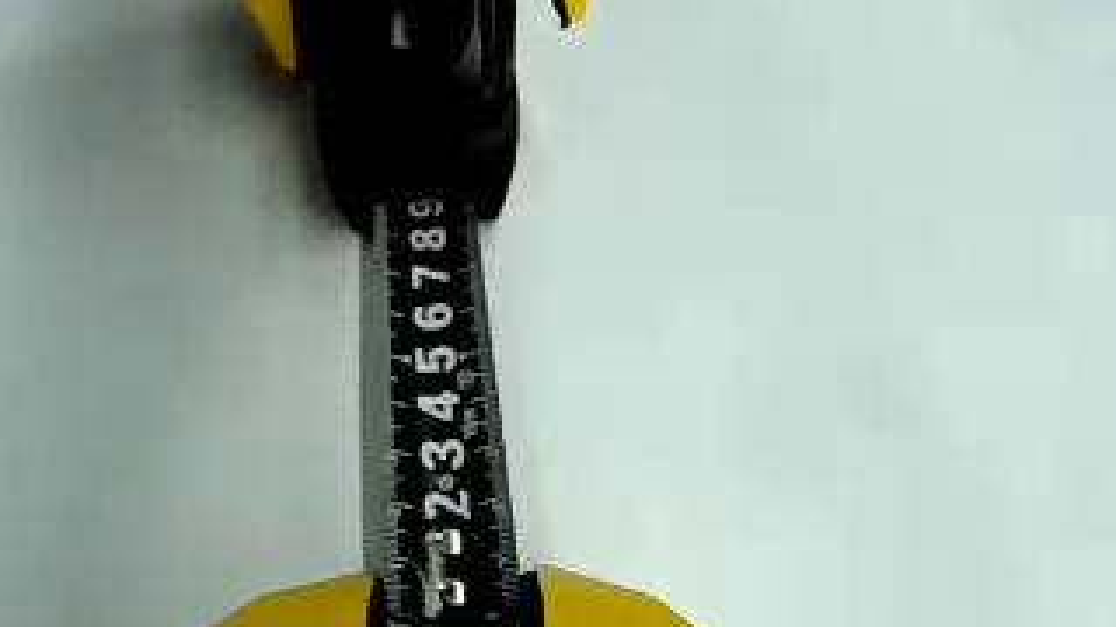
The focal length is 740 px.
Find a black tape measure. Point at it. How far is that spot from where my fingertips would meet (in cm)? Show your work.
Where the fingertips would meet: at (476, 549), depth ~ 12.5 cm
Black tape measure: at (441, 517), depth ~ 12.3 cm
Forward = object depth - fingertip depth = 12.3 - 12.5 = -0.2 cm
Right of the fingertips ~ -0.6 cm
Down from the fingertips ~ -0.8 cm
Distance = sqrt(forward**2 + right**2 + down**2) = sqrt((-0.2)**2 + (-0.6)**2 + (-0.8)**2) = 1.0 cm
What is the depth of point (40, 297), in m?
0.17
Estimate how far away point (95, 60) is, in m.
0.23
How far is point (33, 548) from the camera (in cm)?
12.7
